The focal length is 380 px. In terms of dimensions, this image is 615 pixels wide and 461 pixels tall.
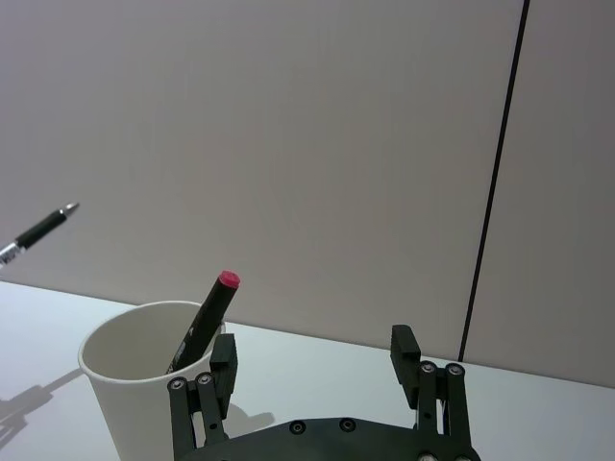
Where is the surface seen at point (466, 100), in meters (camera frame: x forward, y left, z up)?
(0.309, -0.133, 0.107)

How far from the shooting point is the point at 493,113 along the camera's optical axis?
30.7 cm

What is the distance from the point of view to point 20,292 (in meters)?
0.507

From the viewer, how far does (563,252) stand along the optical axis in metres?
0.329

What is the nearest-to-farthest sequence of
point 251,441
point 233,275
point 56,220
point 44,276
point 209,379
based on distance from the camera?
1. point 251,441
2. point 209,379
3. point 233,275
4. point 56,220
5. point 44,276

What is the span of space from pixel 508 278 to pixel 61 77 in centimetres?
50.5

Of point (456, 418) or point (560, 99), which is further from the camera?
point (560, 99)

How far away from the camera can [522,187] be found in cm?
32.0

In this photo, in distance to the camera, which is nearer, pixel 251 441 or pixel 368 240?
pixel 251 441

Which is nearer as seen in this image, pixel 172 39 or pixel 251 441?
pixel 251 441

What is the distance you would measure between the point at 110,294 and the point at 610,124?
562mm

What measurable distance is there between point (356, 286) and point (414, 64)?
21.8 centimetres

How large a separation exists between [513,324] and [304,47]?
32.5cm

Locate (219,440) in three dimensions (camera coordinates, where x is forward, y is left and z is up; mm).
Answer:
(107, 24, -60)

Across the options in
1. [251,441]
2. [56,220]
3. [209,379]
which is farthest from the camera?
[56,220]

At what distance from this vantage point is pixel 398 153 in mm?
339

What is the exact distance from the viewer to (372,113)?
1.093ft

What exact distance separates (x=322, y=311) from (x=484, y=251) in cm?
17.9

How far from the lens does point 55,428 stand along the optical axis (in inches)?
12.79

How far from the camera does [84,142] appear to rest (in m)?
0.430

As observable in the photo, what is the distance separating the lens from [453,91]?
30.9 centimetres

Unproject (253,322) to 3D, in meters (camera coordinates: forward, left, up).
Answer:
(0.453, 0.062, -0.110)

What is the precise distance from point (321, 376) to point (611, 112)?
0.333m
